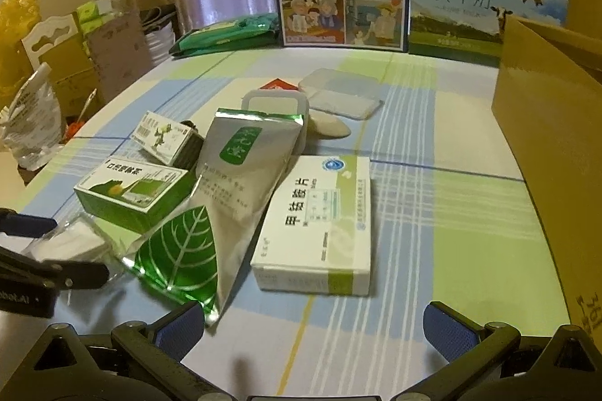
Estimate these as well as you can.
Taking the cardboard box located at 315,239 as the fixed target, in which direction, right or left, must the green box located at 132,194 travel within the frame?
right
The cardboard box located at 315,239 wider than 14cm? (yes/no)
No
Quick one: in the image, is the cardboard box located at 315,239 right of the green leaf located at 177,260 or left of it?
right
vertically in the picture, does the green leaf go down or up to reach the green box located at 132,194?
up
